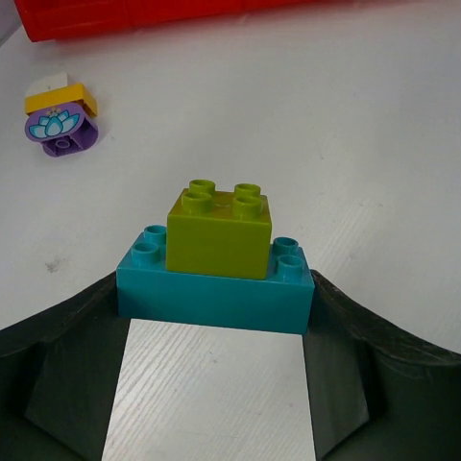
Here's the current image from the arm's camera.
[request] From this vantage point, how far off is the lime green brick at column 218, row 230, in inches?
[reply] 4.4 inches.
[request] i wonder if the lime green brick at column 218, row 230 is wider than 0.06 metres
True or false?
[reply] False.
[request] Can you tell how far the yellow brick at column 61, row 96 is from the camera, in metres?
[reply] 0.374 metres.
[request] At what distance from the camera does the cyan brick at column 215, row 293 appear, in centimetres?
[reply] 11.9 centimetres.
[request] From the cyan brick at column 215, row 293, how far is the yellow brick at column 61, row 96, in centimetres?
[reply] 34.1 centimetres.
